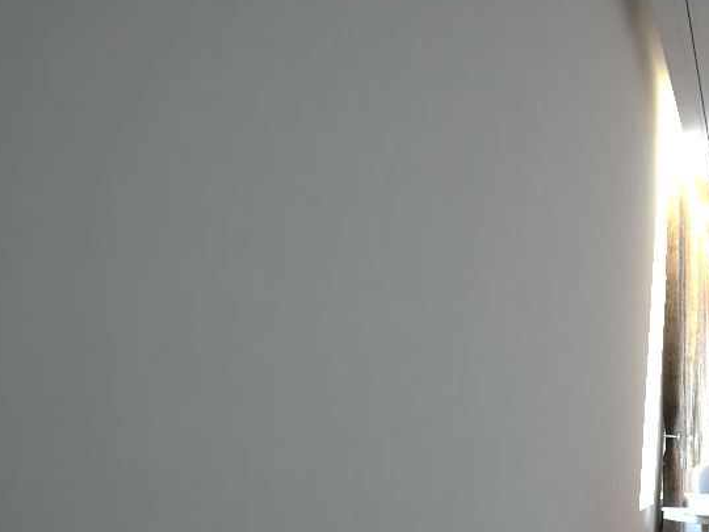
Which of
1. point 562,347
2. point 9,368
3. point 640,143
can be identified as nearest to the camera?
point 9,368

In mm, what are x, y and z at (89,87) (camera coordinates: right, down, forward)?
(-387, -262, 1768)

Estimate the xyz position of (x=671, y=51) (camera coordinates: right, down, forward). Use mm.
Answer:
(2194, -1484, 7945)

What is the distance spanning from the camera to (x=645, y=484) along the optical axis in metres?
11.2

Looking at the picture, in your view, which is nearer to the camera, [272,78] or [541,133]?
[272,78]

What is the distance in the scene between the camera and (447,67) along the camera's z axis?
11.8 ft

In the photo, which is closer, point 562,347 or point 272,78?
point 272,78

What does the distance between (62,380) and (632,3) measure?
6906 mm

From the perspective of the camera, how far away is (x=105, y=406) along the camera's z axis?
183cm

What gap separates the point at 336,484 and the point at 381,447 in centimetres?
33

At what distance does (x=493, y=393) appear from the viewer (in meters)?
4.35

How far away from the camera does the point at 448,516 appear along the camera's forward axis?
12.5 feet

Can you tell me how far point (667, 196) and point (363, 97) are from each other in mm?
9153

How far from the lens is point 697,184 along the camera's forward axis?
11.9 meters

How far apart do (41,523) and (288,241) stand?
37.1 inches

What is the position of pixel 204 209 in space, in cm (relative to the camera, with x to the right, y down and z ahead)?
(-27, -10, 212)

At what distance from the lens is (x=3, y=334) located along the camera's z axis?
62.8 inches

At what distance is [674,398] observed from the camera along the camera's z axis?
457 inches

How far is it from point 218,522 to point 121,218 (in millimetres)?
667

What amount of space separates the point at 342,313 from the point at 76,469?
3.66 feet

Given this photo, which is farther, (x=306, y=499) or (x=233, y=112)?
(x=306, y=499)

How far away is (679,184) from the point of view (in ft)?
37.6

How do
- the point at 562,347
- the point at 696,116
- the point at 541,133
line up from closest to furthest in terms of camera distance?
the point at 541,133 < the point at 562,347 < the point at 696,116
